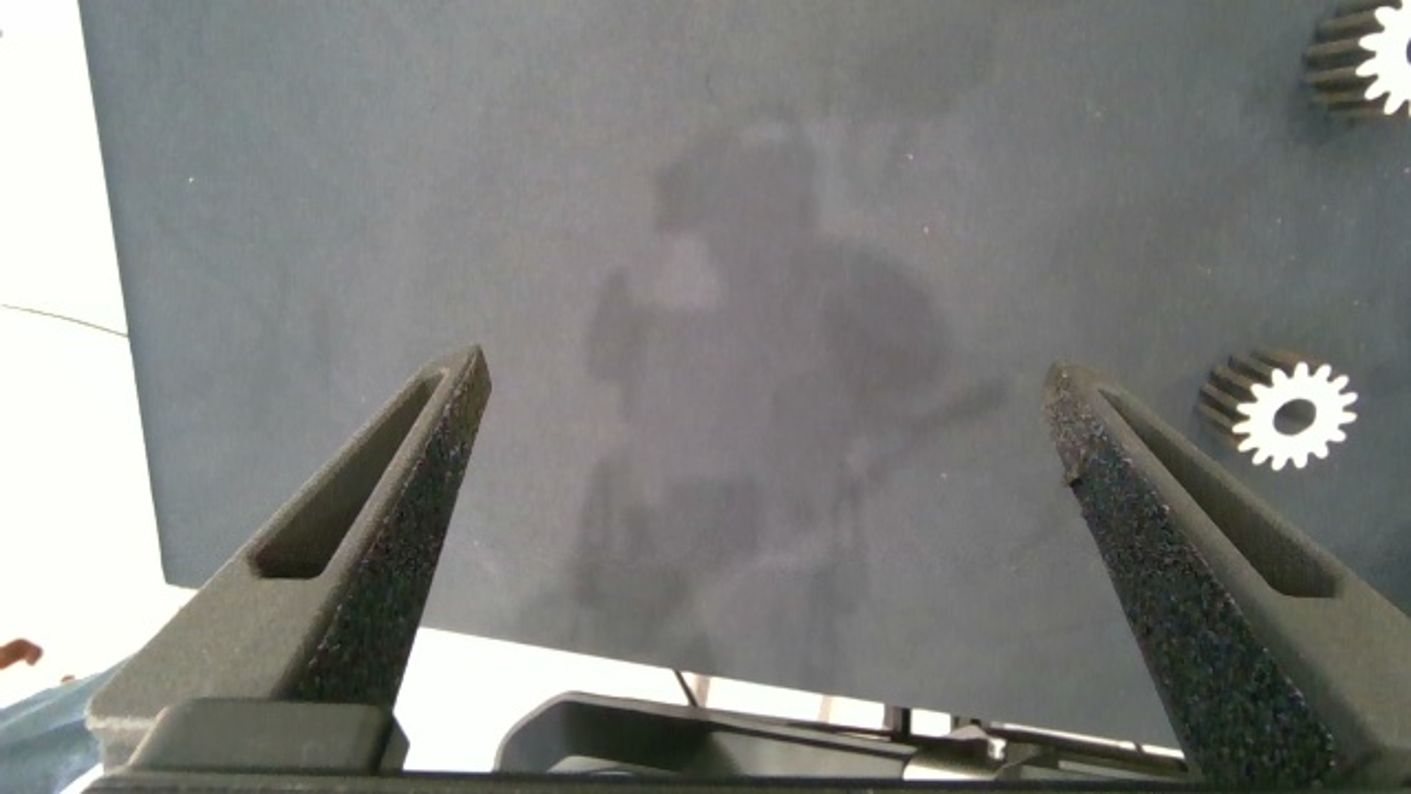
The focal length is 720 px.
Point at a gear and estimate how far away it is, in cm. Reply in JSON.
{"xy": [1266, 387], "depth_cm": 26.5}
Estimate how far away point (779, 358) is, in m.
0.300
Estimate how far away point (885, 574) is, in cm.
32.9
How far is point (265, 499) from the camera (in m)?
0.336
